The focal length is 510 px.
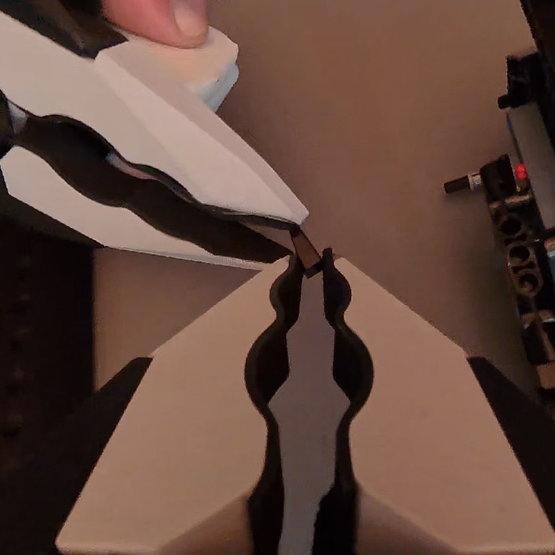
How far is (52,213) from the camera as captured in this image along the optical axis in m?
0.181

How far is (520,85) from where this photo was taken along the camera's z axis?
154 millimetres

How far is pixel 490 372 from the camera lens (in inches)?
3.46

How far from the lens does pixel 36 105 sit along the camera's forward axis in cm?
15.3

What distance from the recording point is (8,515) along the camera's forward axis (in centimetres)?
6.7

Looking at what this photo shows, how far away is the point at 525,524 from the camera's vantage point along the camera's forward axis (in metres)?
0.062

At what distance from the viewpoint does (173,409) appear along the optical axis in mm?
83
